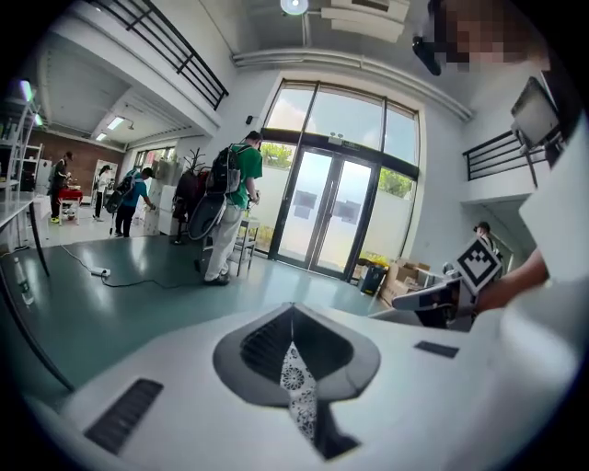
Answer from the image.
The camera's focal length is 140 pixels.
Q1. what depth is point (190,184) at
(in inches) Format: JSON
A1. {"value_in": 73.8}

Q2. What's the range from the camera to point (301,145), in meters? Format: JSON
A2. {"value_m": 2.565}

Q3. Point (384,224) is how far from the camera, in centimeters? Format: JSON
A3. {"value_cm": 246.5}

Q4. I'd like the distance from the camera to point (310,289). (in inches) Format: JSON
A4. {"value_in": 77.7}

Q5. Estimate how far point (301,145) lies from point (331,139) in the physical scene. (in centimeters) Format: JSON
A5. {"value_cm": 63.7}

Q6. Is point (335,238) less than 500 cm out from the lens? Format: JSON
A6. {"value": true}

